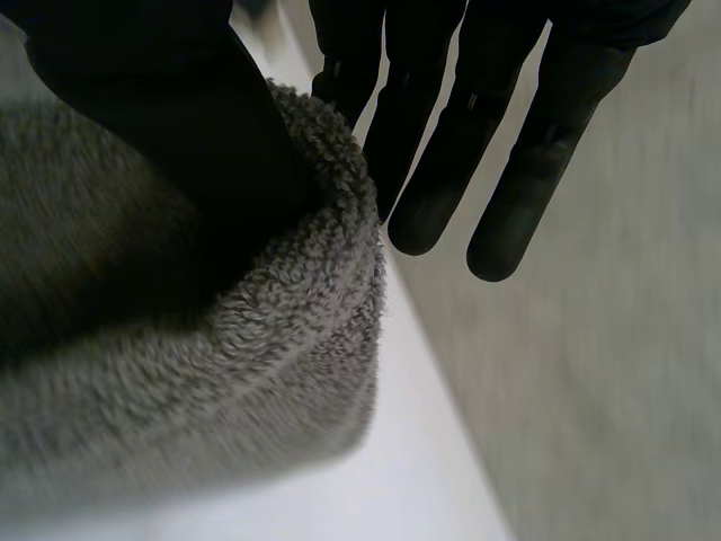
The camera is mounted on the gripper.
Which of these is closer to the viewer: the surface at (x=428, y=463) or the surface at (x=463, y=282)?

the surface at (x=428, y=463)

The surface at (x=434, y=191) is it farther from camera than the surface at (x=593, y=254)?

no

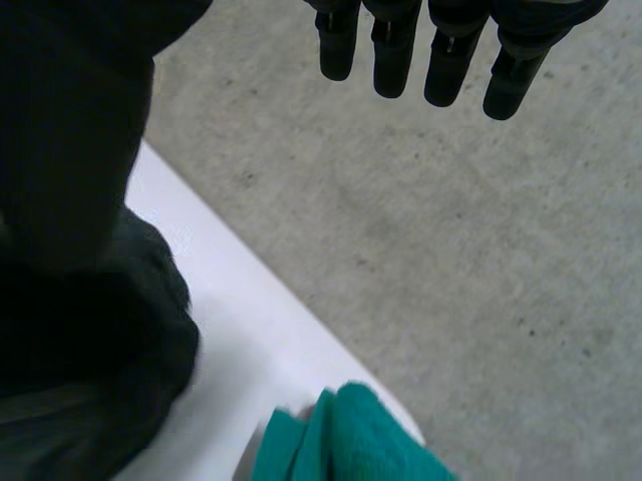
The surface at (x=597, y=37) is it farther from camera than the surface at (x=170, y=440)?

yes

